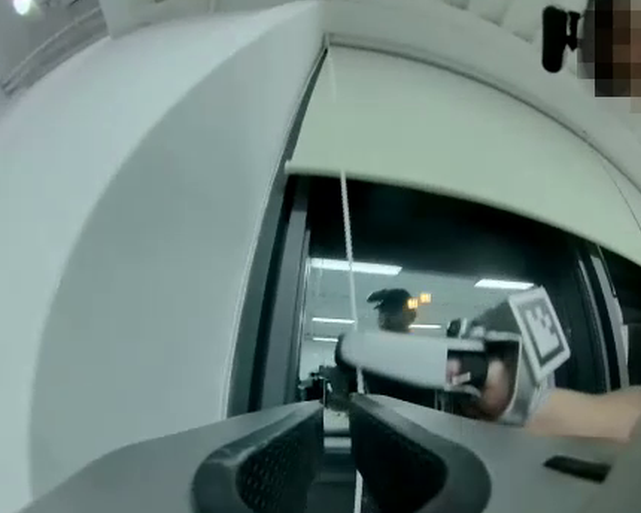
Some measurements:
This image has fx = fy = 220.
How much further from the camera does point (272, 322) appear to be than point (525, 413) (cm)?

23

How much further from the camera does point (519, 175) appear to be than point (424, 349) (cm)?

33

How much further from the camera does point (352, 124) appear to be than point (146, 199) (cm)?

37

Find the depth of point (498, 123). Answer in cm.

61

Point (272, 322) and point (498, 123): distance (cm)?

95

